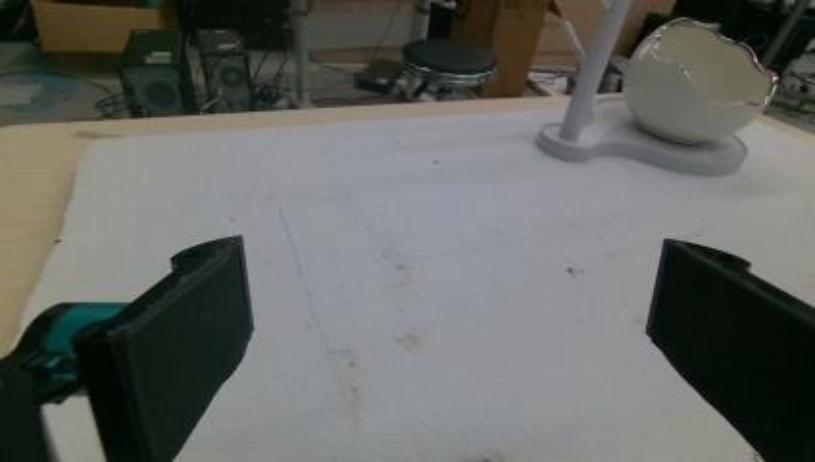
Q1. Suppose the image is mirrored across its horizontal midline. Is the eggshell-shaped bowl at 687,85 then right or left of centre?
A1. right

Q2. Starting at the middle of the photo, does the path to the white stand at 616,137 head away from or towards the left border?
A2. away from

